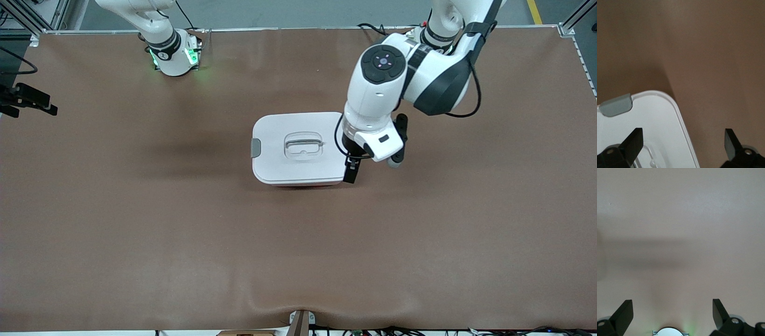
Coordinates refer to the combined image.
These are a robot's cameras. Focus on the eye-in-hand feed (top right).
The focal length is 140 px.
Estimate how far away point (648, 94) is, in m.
0.296
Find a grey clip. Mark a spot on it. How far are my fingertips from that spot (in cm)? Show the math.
Where the fingertips would meet: pixel (683, 135), depth ≈ 16.4 cm
Grey clip: pixel (616, 105), depth ≈ 28.6 cm
Ahead = object depth - fingertip depth = 28.6 - 16.4 = 12.2 cm
Right of the fingertips ≈ -14.8 cm
Down from the fingertips ≈ -1.7 cm
Distance = sqrt(ahead^2 + right^2 + down^2) = sqrt(12.2^2 + (-14.8)^2 + (-1.7)^2) = 19.3 cm
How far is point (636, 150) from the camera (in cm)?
13.3
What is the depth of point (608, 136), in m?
0.299
